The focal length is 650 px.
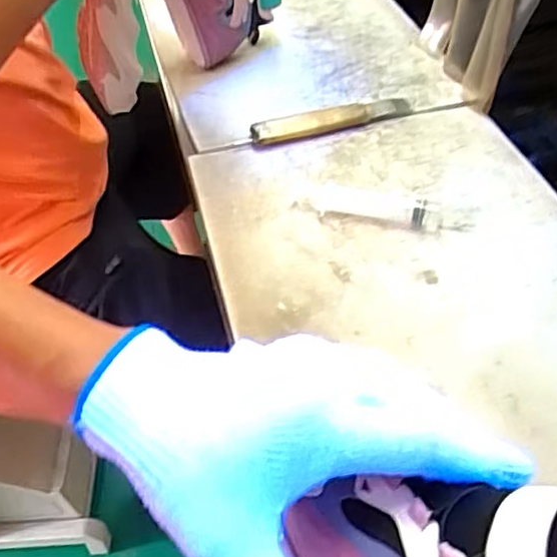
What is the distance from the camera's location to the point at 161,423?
272mm

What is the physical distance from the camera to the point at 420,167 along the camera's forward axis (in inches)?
23.61

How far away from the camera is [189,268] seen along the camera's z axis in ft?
2.53

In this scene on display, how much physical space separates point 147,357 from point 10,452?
2.586 ft

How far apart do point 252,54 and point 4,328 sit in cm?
53.5

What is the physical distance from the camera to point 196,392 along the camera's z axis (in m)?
0.29

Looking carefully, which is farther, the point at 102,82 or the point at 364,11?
the point at 364,11

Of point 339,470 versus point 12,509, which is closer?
point 339,470

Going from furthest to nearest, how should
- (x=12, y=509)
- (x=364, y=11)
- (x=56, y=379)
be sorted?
(x=12, y=509) → (x=364, y=11) → (x=56, y=379)

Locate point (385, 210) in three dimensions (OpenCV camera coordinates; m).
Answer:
(0.090, -0.057, 0.549)

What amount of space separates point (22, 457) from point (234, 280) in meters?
0.65

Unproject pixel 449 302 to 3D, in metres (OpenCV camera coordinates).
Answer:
(0.127, 0.018, 0.484)

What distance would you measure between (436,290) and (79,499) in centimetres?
78.7

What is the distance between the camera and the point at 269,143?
621 millimetres

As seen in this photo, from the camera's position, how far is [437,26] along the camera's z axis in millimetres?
745

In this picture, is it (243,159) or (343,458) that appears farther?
(243,159)

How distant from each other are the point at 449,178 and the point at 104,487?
758mm

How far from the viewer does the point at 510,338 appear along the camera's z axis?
455mm

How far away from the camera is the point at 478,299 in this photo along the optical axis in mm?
485

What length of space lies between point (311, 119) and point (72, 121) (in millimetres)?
298

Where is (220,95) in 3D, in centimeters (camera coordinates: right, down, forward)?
(-6.1, -19.4, 69.8)

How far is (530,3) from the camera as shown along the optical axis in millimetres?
584

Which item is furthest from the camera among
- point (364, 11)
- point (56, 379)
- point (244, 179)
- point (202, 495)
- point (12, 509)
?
point (12, 509)
